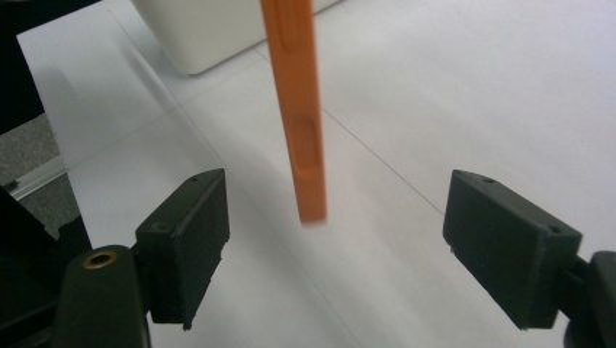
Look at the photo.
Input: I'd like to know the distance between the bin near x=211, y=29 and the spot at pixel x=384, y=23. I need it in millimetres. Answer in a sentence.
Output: Taking depth into account, the bin near x=211, y=29 and the spot at pixel x=384, y=23 are 167 millimetres apart.
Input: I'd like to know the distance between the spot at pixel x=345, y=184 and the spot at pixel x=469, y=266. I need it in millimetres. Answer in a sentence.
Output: Taking depth into account, the spot at pixel x=345, y=184 and the spot at pixel x=469, y=266 are 136 millimetres apart.
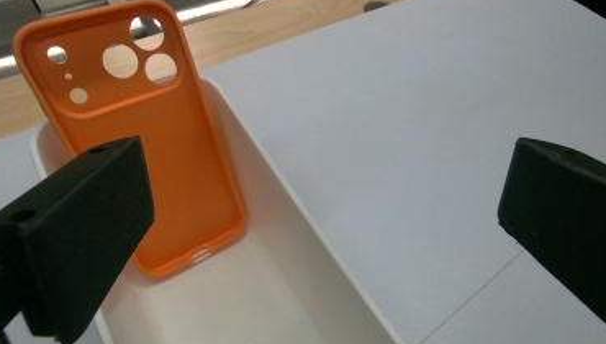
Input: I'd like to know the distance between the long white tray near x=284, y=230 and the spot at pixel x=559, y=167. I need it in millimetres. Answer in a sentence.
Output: Taking depth into account, the long white tray near x=284, y=230 and the spot at pixel x=559, y=167 are 143 millimetres apart.
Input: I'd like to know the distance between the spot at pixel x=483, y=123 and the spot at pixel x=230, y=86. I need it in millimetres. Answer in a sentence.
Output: Taking depth into account, the spot at pixel x=483, y=123 and the spot at pixel x=230, y=86 are 248 millimetres apart.
